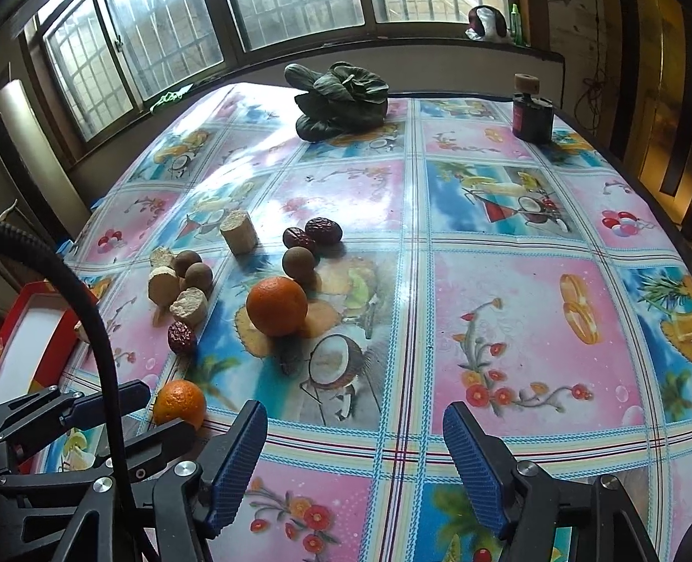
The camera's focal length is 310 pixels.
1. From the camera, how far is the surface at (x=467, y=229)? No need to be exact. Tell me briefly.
About 215 millimeters.
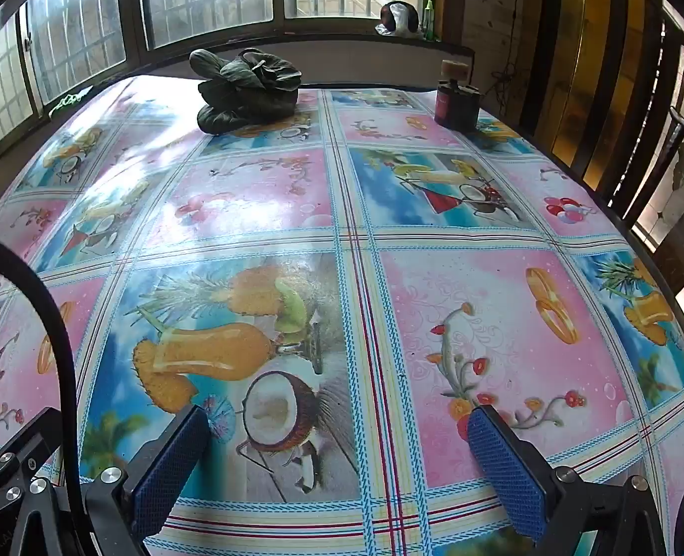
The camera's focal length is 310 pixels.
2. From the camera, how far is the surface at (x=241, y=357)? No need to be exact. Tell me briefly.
About 125 millimeters.
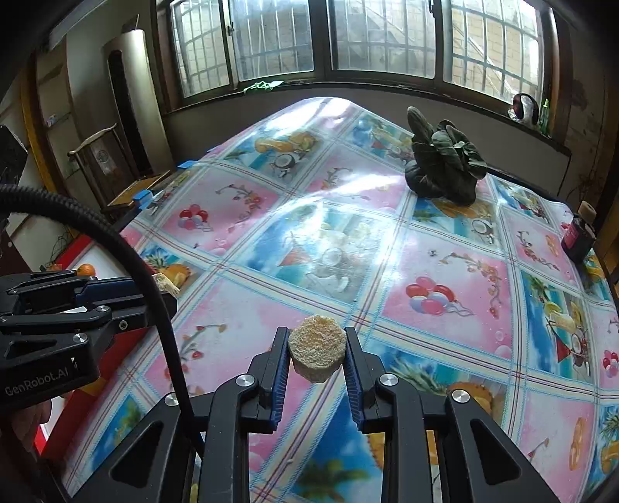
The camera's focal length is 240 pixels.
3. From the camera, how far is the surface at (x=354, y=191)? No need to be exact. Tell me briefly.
About 313 millimeters.
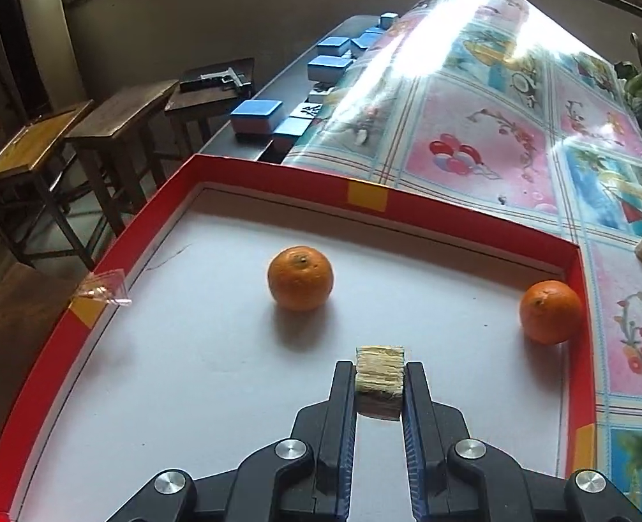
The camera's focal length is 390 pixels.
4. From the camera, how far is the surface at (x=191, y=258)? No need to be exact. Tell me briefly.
About 234 millimeters.
